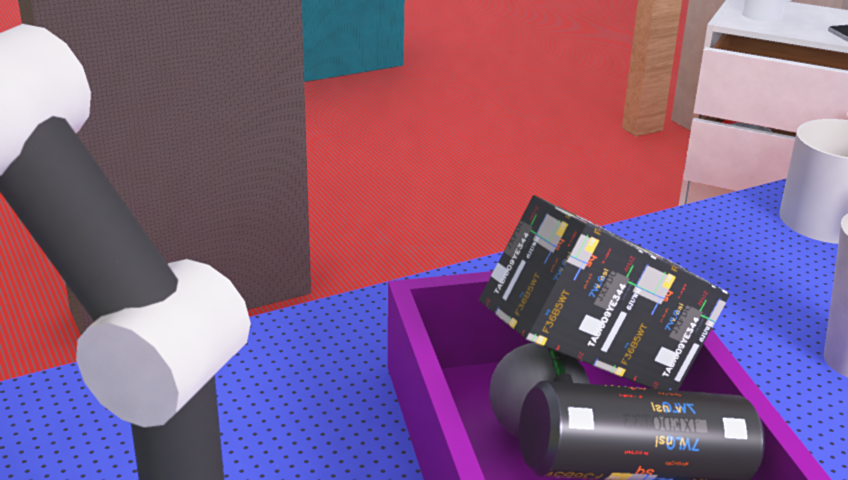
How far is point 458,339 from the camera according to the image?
2.555 feet

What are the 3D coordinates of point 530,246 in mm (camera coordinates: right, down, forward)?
(65, 4, 656)

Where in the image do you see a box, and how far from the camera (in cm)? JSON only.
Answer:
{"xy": [601, 298], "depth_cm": 64.0}

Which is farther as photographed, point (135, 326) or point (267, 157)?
point (267, 157)

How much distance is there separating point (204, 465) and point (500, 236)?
219.0cm

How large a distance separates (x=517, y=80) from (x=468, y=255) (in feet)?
3.847

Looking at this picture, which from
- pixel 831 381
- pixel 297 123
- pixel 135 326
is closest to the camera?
pixel 135 326

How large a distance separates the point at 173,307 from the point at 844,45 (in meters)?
1.693

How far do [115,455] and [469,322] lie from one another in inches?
10.17

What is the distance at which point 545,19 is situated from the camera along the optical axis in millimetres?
4150

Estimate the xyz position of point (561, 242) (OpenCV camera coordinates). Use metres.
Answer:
(0.081, 0.001, 0.632)

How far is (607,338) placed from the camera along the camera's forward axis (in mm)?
652

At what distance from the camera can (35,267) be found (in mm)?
2485

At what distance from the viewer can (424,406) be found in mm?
665

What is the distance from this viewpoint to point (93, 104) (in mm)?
1975

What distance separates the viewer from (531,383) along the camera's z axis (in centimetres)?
68.2

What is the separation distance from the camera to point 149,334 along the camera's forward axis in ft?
1.454

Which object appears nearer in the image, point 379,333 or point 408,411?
point 408,411
